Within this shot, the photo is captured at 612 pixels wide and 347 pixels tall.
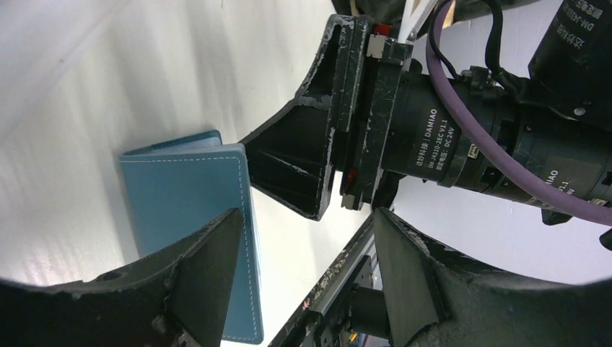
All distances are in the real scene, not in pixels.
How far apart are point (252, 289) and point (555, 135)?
15.7 cm

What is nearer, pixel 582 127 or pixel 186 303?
pixel 186 303

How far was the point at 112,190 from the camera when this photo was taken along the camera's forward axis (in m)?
0.17

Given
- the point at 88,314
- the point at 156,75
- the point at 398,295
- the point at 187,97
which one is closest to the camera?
the point at 88,314

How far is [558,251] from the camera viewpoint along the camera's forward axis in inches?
23.40

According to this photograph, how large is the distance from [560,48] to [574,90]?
1.7cm

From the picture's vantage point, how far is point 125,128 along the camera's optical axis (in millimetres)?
177

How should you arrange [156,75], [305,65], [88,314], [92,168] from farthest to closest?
1. [305,65]
2. [156,75]
3. [92,168]
4. [88,314]

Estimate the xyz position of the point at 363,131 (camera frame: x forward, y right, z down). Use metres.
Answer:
(0.161, 0.027, -0.022)

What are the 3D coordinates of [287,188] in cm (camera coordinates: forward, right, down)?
(18.2, -1.4, 0.8)

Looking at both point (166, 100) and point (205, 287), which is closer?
point (205, 287)

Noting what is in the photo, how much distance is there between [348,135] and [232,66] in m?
0.14

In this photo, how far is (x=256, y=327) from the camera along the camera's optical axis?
159mm

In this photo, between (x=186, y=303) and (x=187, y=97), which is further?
(x=187, y=97)

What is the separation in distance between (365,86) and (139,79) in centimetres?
13.3

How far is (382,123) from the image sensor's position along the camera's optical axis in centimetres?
14.7

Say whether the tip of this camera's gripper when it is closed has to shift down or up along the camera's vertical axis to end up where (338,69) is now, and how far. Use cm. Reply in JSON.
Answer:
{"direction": "up", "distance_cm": 6.5}

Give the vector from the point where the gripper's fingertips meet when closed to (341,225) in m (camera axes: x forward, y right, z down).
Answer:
(0.306, 0.047, 0.055)

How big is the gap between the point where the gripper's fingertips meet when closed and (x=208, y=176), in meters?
0.05

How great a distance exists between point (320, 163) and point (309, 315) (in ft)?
0.89

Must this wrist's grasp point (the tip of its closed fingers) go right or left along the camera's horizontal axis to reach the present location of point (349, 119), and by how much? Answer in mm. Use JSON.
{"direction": "right", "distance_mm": 20}

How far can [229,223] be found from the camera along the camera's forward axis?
0.407 ft

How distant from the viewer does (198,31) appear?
0.732 feet

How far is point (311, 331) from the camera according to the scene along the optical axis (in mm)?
364

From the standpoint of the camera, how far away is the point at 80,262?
15.6cm

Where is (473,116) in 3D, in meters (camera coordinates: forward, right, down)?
(0.139, 0.073, -0.026)
